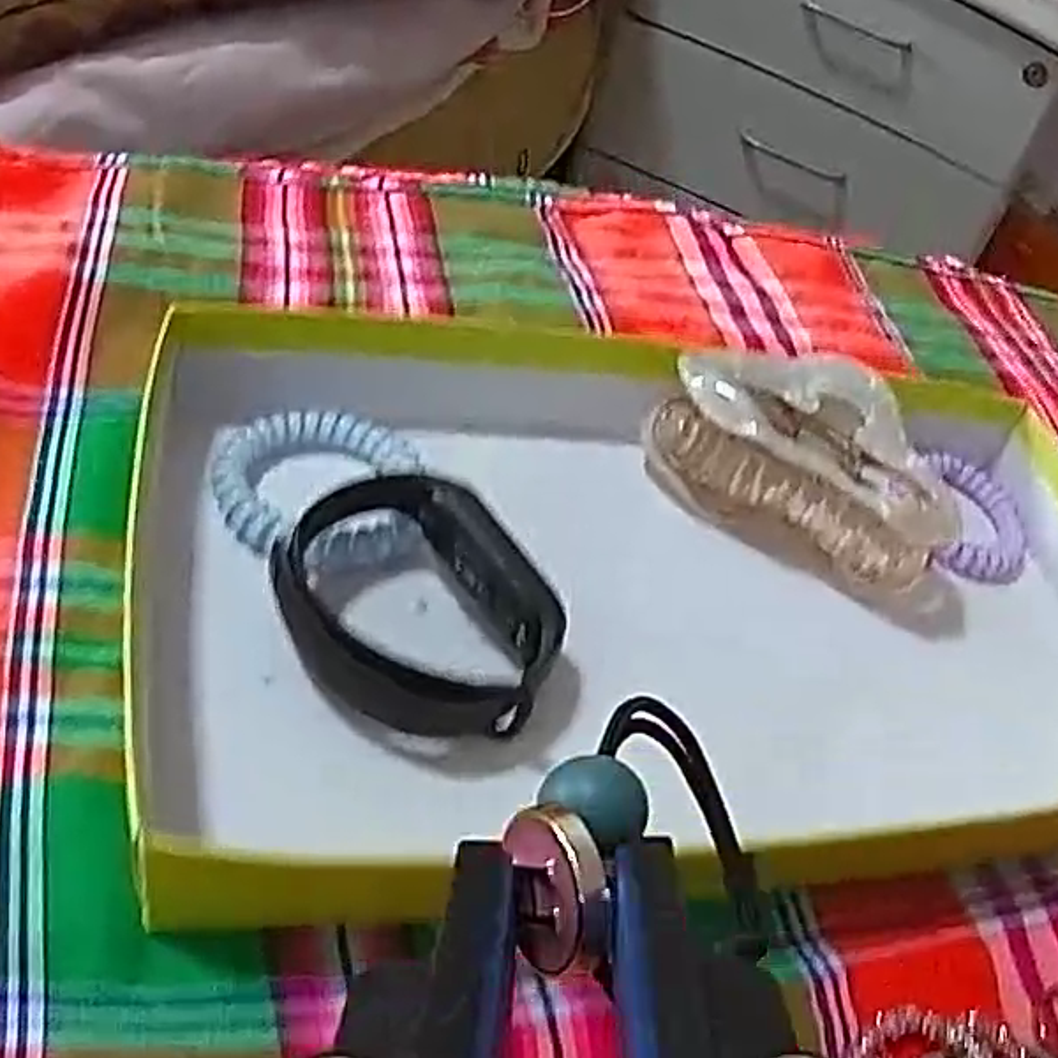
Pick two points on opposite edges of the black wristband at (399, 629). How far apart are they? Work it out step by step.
Real size ≈ 5.3 cm
Opposite edges: (326, 690), (510, 539)
Size in the image = sqrt((510 - 326)^2 + (690 - 539)^2) = 238 px
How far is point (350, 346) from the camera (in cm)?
27.5
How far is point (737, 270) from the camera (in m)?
0.40
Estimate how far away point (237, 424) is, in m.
0.28
